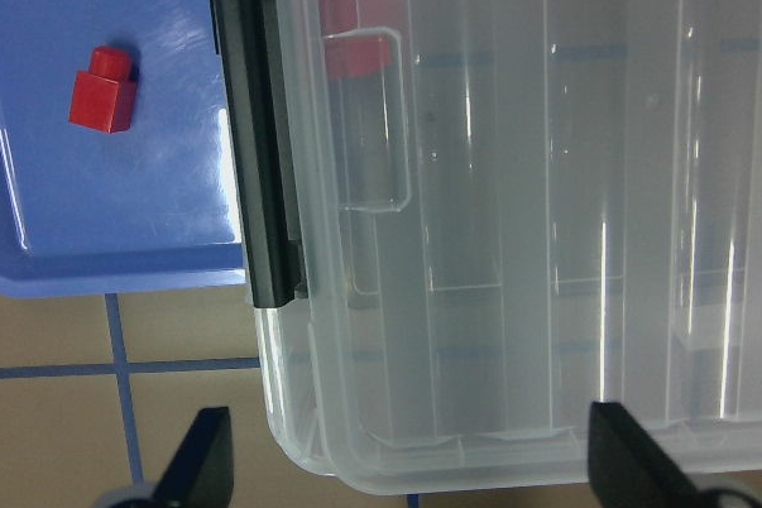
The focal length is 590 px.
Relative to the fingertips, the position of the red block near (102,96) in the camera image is higher.
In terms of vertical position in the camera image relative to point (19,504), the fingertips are further up.
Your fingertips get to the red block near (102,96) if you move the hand 195 millimeters to the left, 106 millimeters up and 261 millimeters forward.
